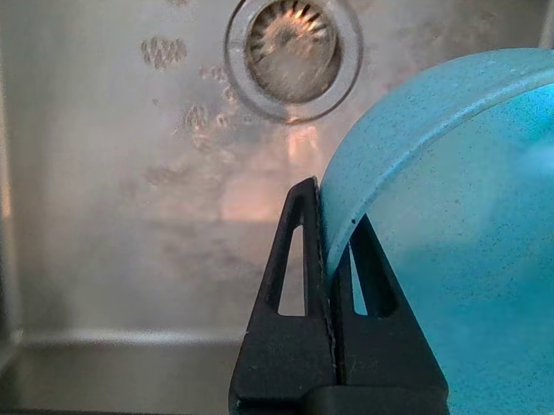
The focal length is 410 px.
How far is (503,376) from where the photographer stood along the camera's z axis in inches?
5.79

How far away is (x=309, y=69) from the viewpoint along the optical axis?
1.202 ft

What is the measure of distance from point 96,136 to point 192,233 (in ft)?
0.38

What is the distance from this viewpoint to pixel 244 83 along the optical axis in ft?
1.17

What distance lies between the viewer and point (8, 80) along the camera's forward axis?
0.31 metres

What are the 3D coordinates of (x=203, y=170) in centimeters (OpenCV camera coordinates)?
(-6.6, -3.4, 36.6)

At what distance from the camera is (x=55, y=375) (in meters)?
0.34

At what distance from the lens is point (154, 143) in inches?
13.84

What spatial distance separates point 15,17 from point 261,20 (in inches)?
7.42

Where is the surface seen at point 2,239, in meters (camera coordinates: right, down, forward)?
(-0.219, 0.026, 0.323)

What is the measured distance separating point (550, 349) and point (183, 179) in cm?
29.5

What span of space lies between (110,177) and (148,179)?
31mm

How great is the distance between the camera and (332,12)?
35.7 cm

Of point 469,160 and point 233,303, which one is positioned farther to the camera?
point 233,303

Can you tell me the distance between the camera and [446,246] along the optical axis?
0.551ft

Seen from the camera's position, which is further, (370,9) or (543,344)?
(370,9)

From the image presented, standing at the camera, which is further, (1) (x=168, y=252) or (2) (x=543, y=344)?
(1) (x=168, y=252)
